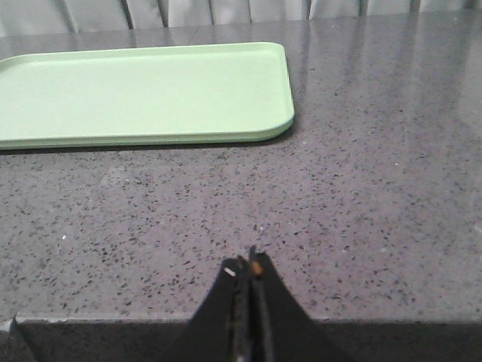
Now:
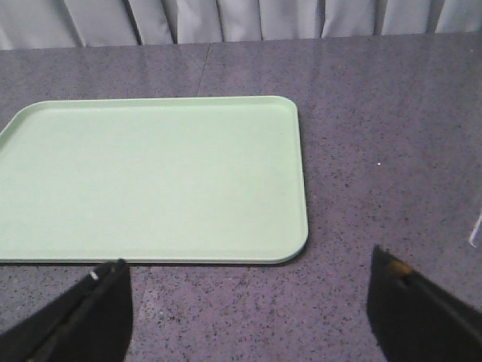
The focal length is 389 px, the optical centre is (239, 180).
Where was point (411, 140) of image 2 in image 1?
[402, 66]
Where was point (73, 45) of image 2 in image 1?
[65, 31]
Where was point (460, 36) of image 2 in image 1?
[443, 12]
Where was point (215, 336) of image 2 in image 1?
[187, 193]
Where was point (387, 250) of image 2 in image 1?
[381, 130]
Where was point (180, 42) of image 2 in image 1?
[170, 25]
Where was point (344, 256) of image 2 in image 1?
[334, 136]
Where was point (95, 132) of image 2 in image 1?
[76, 72]
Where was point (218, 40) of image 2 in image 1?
[208, 23]
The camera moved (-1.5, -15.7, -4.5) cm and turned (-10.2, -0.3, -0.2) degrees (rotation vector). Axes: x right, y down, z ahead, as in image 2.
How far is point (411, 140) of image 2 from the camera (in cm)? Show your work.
Same point in image 1: (402, 66)
Lens distortion: small
Corrected for the turn = (402, 66) rotated by (10.2, 0.3, 0.2) degrees = (417, -14)
Disparity in y = -14 - 140 = -154 px
Pixels from centre = -14 - 180 = -194 px
Depth = (focal length × move down - pixels from centre × move ahead) / disparity = (389 × (-15.7) - (-194) × (-4.5)) / (-154) = (-6107.3 - 873) / (-154) = -6980.3 / (-154) = 45.3 cm
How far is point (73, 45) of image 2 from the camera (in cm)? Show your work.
Same point in image 1: (65, 31)
Lens distortion: small
Corrected for the turn = (65, 31) rotated by (10.2, 0.3, 0.2) degrees = (52, -55)
Disparity in y = -55 - 45 = -100 px
Pixels from centre = -55 - 180 = -235 px
Depth = (focal length × move down - pixels from centre × move ahead) / disparity = (389 × (-15.7) - (-235) × (-4.5)) / (-100) = (-6107.3 - 1057.5) / (-100) = -7164.8 / (-100) = 71.6 cm
